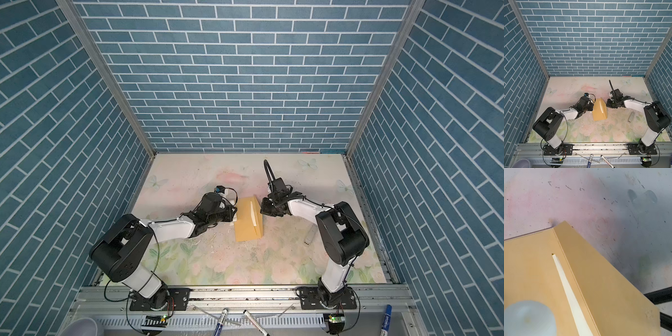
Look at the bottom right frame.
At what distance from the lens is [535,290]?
15.4 centimetres

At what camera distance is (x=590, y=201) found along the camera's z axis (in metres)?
0.27

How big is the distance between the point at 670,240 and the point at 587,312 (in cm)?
25.9

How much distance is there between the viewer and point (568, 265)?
0.638ft

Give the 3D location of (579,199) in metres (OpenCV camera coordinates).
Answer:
(-0.014, -0.070, 0.252)

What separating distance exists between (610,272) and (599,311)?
1.64 inches

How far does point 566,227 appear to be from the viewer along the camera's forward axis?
191mm

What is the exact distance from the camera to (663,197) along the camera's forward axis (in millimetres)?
439

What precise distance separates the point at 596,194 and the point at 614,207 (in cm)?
3.6

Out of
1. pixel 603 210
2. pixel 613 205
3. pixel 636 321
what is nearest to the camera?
pixel 636 321

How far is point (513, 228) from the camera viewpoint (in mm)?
161

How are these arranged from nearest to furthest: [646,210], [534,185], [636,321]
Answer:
[636,321] → [534,185] → [646,210]

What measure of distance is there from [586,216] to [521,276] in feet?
0.44

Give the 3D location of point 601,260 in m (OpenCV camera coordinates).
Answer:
(0.011, 0.009, 0.178)

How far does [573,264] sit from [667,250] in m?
0.23

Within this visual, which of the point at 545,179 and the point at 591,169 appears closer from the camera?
the point at 545,179

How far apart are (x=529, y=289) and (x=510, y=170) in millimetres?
137

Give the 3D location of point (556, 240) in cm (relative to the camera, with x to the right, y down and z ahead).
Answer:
(-3.7, -1.2, 19.5)

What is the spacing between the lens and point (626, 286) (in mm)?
174

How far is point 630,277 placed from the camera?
0.877 feet

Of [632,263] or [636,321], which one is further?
[632,263]

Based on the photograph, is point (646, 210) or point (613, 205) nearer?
point (613, 205)

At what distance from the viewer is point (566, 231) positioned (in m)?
0.19
